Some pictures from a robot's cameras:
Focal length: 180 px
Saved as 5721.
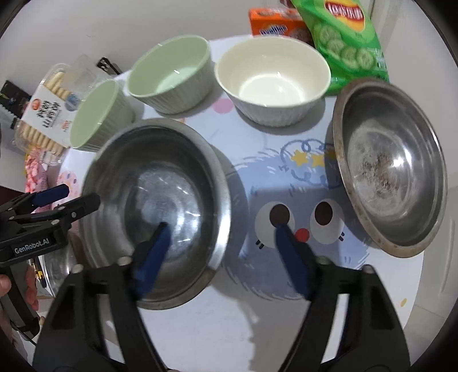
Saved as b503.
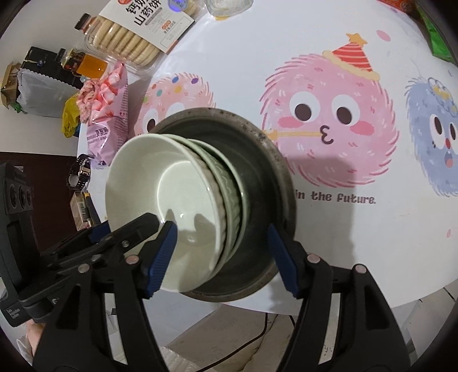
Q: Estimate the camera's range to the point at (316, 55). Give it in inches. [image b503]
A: 5.7
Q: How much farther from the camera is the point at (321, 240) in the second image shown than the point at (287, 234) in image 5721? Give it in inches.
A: 2.3
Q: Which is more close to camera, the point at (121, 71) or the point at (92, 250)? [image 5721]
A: point at (92, 250)
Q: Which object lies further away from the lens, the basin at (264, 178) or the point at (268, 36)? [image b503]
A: point at (268, 36)
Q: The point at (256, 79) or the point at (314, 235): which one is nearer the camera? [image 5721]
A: point at (314, 235)
